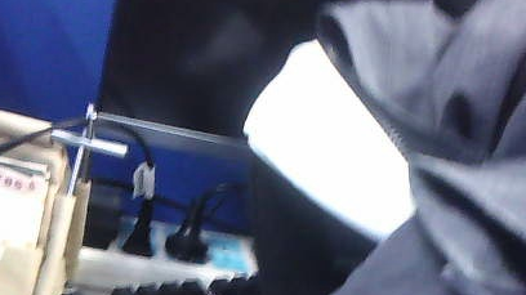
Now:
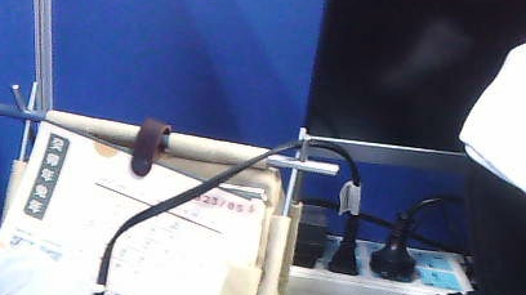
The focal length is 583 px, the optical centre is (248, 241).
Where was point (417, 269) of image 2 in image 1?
[210, 252]
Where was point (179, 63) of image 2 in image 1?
out of view
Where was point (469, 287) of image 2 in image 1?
[256, 270]
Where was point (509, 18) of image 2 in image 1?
[292, 19]
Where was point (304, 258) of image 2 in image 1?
[97, 239]
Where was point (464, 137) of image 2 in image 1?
[247, 129]
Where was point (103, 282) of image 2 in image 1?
out of view
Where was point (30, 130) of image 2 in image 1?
out of view
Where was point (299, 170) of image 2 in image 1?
[86, 148]
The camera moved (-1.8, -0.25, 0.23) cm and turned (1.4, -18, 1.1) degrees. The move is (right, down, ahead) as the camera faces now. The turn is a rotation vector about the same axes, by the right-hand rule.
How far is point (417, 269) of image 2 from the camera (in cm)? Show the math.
Same point in image 1: (210, 252)
Lens distortion: small
With the camera's turn undone = (210, 252) rotated by (-1.4, 18, -1.1) degrees = (397, 266)
Parallax in x = 397 - 417 = -20 px
Pixels from centre = 397 - 248 = 149 px
Depth = (focal length * move right - pixels from centre * move ahead) / parallax = (583 * (-1.8) - 149 * 0.23) / (-20) = (-1049.4 - 34.27) / (-20) = -1083.67 / (-20) = 54.2 cm
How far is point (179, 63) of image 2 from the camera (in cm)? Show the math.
Same point in image 1: out of view, so can't triangulate
Depth ≈ 57.0 cm
